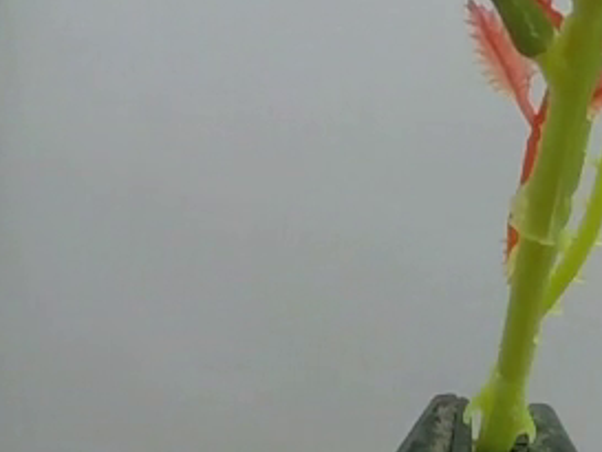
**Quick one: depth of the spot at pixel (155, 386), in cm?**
78.1 centimetres

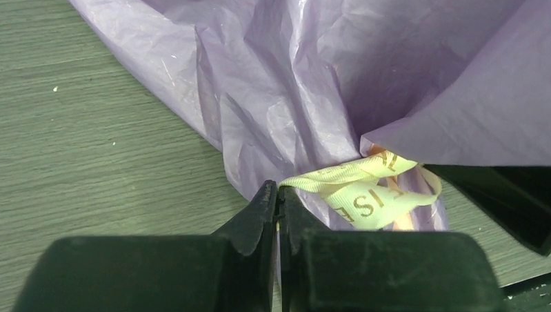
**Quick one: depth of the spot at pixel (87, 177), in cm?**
18.7 centimetres

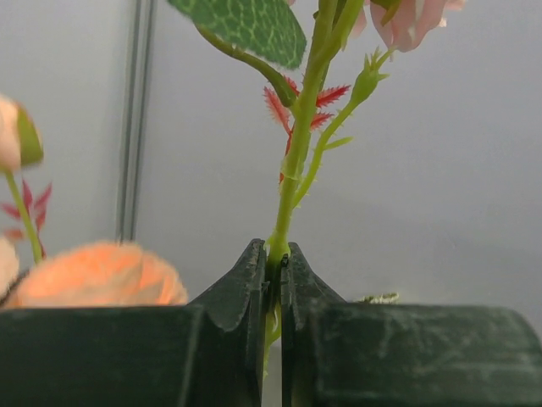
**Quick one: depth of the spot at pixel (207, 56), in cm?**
60.7 centimetres

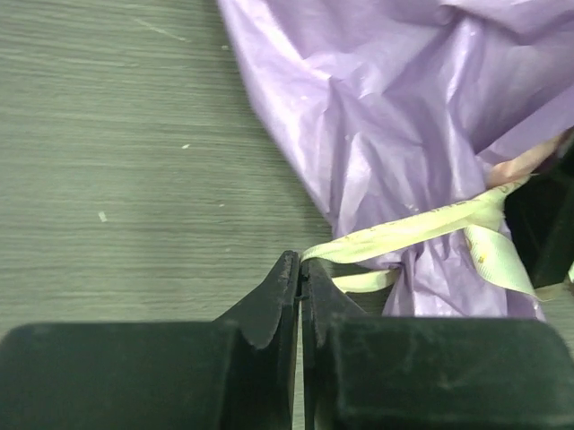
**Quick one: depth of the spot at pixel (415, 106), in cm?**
22.0 centimetres

